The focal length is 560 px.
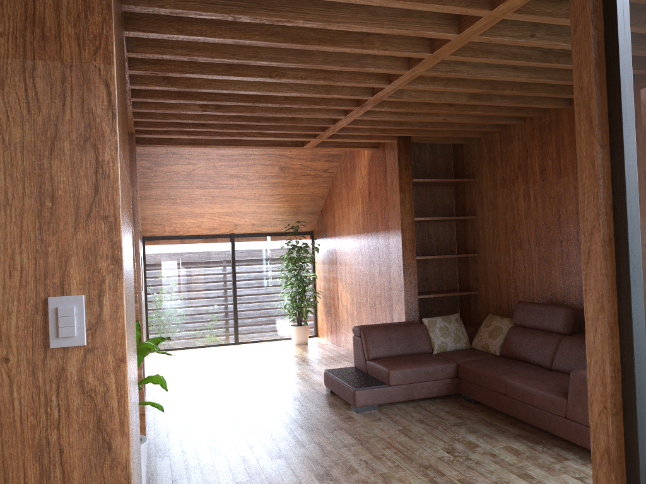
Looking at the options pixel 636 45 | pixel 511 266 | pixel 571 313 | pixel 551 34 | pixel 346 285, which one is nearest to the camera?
pixel 636 45

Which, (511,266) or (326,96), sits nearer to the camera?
(326,96)

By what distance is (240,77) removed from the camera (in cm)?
328

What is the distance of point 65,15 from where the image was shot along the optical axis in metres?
1.40

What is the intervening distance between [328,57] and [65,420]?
2394 mm

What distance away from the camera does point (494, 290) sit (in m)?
5.39

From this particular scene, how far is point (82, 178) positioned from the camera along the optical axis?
141 cm

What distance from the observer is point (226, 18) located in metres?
2.45

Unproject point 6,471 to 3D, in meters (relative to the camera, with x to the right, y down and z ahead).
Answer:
(-0.78, 0.54, 1.34)

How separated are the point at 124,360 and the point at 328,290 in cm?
621

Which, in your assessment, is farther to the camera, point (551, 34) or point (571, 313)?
point (571, 313)

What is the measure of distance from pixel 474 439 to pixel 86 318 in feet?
9.45

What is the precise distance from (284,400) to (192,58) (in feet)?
9.68

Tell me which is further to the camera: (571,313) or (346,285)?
(346,285)

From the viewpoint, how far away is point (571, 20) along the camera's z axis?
2044 mm

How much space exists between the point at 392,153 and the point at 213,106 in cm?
205

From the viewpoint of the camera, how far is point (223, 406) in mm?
4641

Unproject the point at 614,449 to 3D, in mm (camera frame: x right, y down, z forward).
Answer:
(983, 712, 1945)

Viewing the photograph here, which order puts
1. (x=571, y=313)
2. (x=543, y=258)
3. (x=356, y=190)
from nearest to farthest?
(x=571, y=313), (x=543, y=258), (x=356, y=190)

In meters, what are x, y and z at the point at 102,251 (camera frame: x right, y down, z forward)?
(-0.58, 0.02, 1.42)

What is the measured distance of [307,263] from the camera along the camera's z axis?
8.21 m

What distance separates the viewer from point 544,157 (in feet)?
15.3

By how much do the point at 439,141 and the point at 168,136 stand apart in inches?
102
